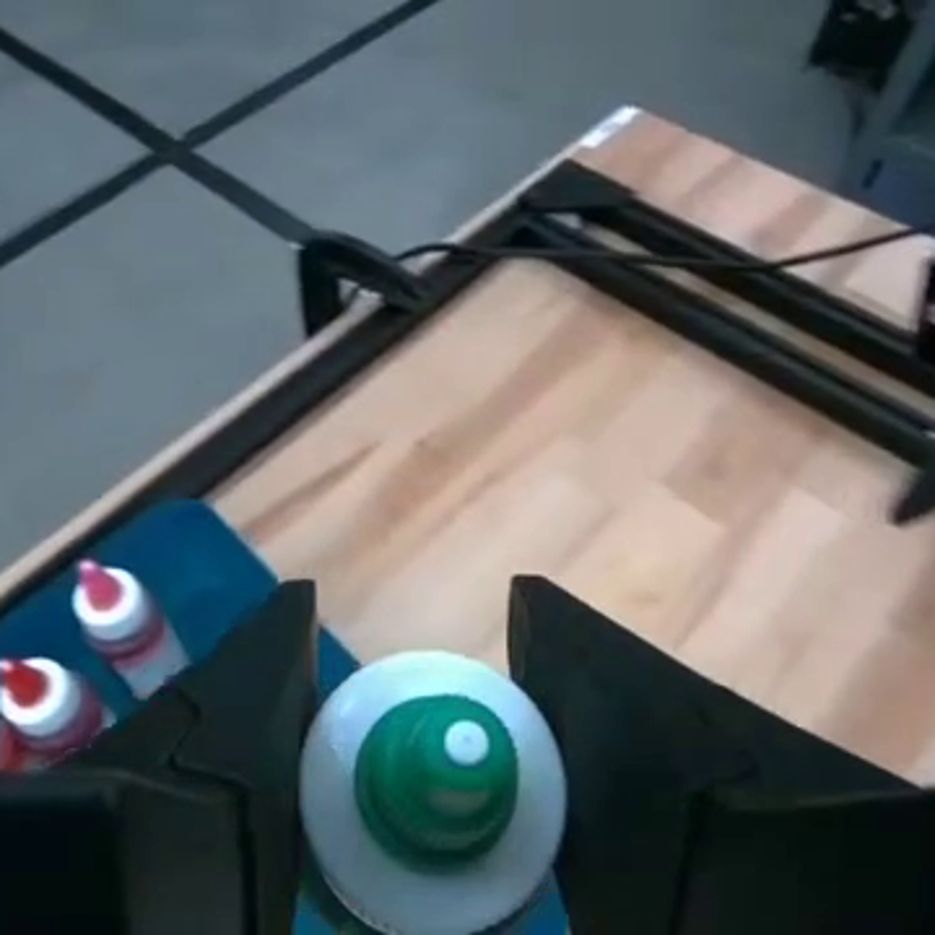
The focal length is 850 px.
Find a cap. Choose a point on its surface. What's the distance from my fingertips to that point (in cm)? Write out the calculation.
Where the fingertips would meet: pixel (423, 623), depth ≈ 11.0 cm
Cap: pixel (435, 777), depth ≈ 7.5 cm
Ahead = object depth - fingertip depth = 7.5 - 11.0 = -3.5 cm
Right of the fingertips ≈ -0.2 cm
Down from the fingertips ≈ 0.8 cm
Distance = √(ahead² + right² + down²) = √((-3.5)² + (-0.2)² + 0.8²) = 3.6 cm
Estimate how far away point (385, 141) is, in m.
2.081
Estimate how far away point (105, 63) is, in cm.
237.0
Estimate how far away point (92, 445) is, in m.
1.594
